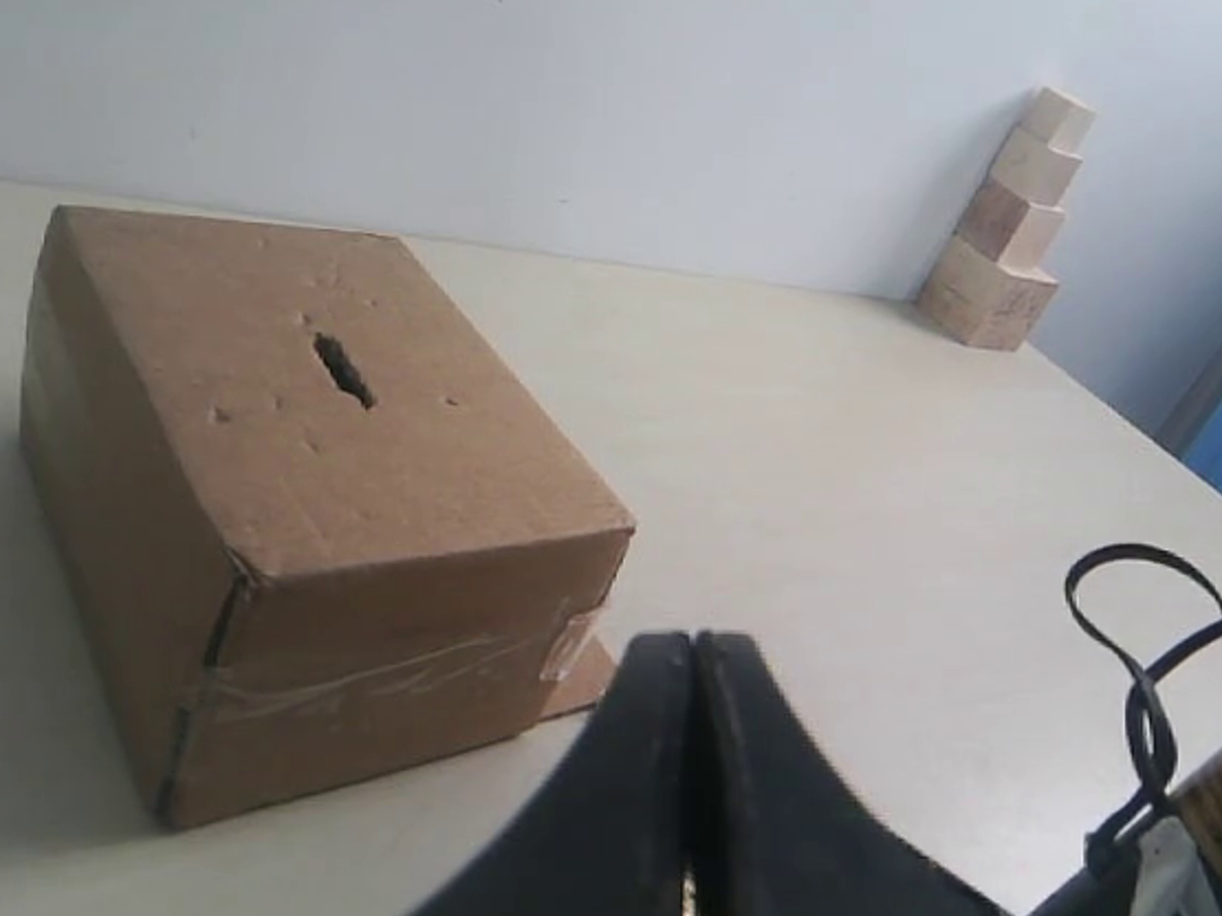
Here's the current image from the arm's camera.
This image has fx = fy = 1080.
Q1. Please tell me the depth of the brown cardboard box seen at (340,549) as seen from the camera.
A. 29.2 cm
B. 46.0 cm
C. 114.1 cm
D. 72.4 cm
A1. A

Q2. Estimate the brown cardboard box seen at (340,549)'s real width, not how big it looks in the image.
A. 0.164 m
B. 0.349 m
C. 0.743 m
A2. A

